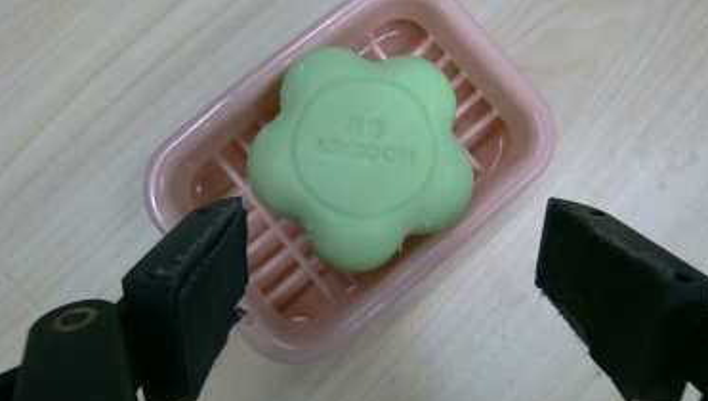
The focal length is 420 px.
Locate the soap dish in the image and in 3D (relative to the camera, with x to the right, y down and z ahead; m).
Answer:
(516, 111), at (0.057, -0.031, 0.144)

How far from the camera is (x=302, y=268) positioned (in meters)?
0.148

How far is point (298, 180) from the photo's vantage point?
0.113 m

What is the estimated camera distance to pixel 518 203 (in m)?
0.165

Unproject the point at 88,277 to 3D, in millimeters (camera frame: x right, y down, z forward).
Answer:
(-101, 30, 158)

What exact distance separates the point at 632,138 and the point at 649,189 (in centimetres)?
2.2

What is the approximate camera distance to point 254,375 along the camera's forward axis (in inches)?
6.15

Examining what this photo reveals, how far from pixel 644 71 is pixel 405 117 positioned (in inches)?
4.95

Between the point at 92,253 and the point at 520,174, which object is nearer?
the point at 520,174

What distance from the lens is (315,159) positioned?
11.3cm

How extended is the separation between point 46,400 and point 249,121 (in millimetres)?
107

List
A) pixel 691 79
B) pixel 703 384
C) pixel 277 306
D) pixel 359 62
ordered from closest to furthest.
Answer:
pixel 703 384, pixel 359 62, pixel 277 306, pixel 691 79

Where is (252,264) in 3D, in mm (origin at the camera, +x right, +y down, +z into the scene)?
(-36, 23, 150)

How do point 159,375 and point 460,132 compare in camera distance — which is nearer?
point 159,375

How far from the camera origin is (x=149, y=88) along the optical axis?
0.544 feet

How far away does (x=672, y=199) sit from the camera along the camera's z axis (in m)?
0.166

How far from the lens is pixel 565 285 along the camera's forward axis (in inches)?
3.43

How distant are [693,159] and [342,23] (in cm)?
15.3
